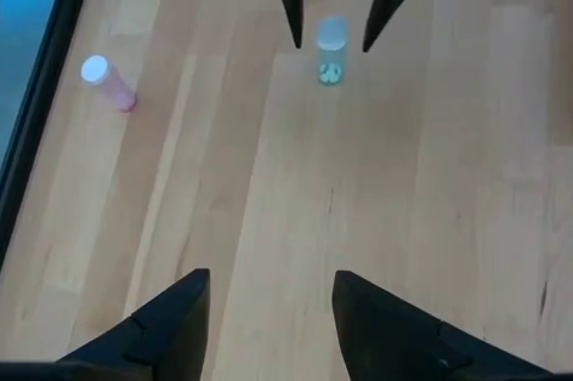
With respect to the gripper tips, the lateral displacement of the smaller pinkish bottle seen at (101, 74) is 134 mm left.
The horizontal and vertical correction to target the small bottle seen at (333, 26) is 65 mm right and 96 mm up.
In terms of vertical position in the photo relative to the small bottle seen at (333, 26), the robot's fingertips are further down.
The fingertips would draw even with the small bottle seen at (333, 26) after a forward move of 249 mm.
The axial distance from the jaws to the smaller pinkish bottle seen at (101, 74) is 280 mm.
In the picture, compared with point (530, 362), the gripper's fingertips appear higher.
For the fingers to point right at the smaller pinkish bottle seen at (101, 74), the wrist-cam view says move up.
